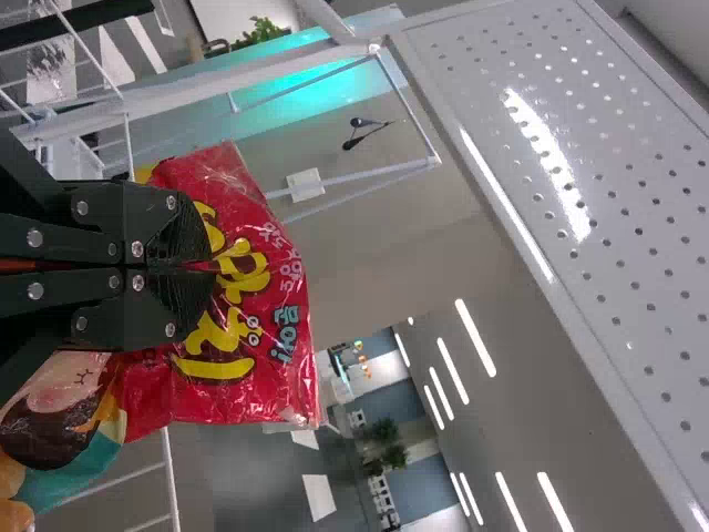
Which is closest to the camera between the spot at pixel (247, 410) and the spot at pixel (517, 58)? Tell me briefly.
The spot at pixel (247, 410).

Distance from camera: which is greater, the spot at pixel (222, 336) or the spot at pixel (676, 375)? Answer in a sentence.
That would be the spot at pixel (676, 375).

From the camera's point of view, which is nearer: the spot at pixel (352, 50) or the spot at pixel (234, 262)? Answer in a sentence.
That would be the spot at pixel (234, 262).

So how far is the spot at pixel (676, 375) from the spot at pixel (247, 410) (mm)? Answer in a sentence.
That's roughly 239mm.

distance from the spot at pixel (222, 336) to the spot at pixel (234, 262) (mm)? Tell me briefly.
Roughly 33mm.

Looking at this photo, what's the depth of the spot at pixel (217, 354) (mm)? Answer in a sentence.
It's roughly 184mm from the lens.

